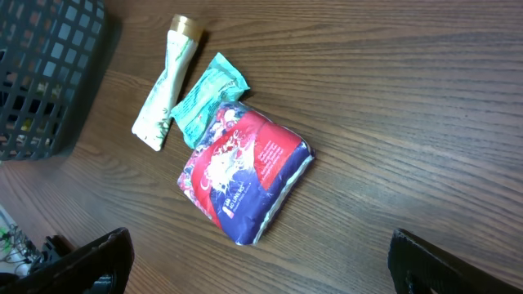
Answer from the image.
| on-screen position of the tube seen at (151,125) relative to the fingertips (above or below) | above |
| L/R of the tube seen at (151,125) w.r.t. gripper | left |
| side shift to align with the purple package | left 1.0 cm |
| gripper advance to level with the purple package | 18.1 cm |
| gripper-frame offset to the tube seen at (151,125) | left 17.6 cm, then down 7.6 cm, then forward 32.9 cm |
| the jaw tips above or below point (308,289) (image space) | above |
